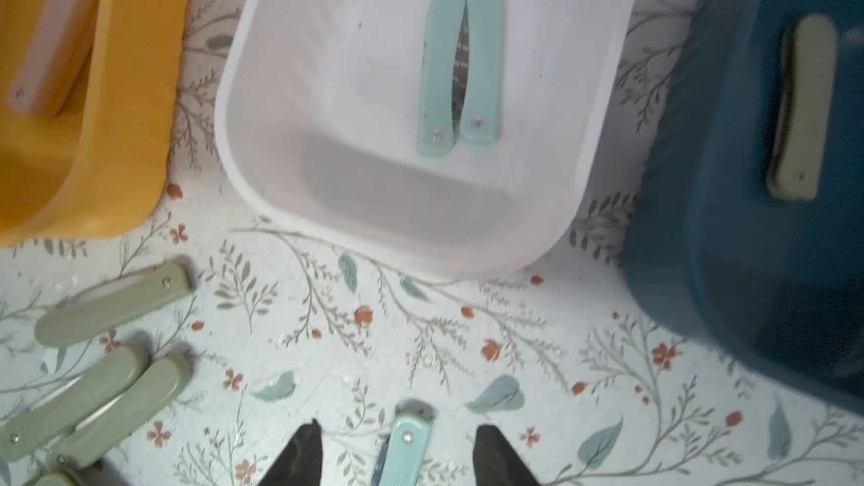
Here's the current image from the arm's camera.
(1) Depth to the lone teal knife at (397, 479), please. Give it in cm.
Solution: 19.5 centimeters.
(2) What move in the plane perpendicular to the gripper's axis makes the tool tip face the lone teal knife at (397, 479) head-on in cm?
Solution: Left by 0.1 centimeters, then down by 10.8 centimeters.
